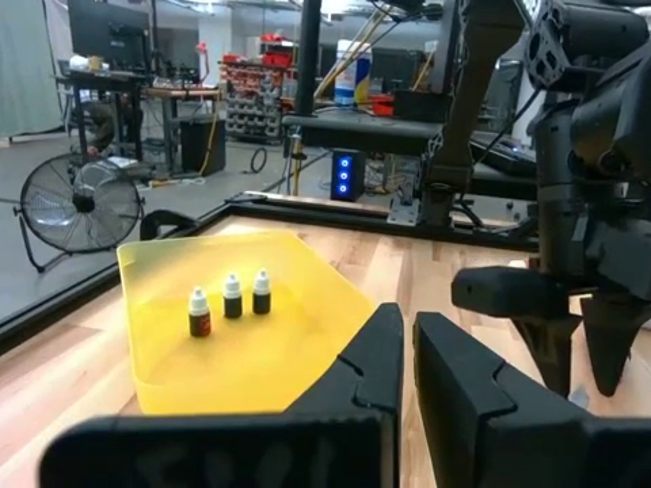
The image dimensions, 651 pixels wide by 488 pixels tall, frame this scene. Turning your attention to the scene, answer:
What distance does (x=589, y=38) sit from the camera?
0.25 meters

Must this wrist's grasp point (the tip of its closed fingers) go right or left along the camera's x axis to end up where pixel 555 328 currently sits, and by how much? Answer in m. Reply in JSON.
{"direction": "right", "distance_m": 0.136}

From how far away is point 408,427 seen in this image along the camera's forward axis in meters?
0.36

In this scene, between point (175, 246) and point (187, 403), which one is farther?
point (175, 246)

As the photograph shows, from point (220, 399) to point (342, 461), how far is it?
11.52 inches

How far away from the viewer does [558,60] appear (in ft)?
0.87

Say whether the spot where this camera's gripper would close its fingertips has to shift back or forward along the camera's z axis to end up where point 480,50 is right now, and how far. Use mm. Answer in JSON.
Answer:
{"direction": "forward", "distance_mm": 459}

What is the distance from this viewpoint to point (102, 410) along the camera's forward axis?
38.9 cm

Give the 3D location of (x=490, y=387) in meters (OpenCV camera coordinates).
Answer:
(0.025, 0.022, 0.063)

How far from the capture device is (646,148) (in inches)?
7.97

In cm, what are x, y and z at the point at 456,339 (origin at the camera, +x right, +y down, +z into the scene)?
(2.5, 1.8, 8.2)

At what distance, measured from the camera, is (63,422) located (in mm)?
375

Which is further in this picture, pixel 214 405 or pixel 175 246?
pixel 175 246

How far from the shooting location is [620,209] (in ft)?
0.85

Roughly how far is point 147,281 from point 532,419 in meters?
0.51

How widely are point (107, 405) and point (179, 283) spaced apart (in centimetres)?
16.4

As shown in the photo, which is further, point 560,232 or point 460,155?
point 460,155

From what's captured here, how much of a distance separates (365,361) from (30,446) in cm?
38.1

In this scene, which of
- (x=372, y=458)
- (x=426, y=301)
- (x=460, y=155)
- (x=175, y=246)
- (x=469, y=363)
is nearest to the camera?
(x=372, y=458)

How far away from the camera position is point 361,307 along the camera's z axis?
15.44 inches

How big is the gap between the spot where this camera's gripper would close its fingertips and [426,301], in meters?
0.52

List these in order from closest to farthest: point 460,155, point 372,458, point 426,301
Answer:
point 372,458, point 426,301, point 460,155

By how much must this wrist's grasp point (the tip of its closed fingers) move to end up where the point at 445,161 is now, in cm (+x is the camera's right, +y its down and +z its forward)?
(18.6, -16.2, 63.5)

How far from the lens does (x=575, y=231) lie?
0.26 meters

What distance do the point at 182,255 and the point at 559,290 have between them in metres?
0.40

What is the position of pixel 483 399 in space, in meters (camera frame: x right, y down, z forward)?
(0.023, 0.022, 0.061)
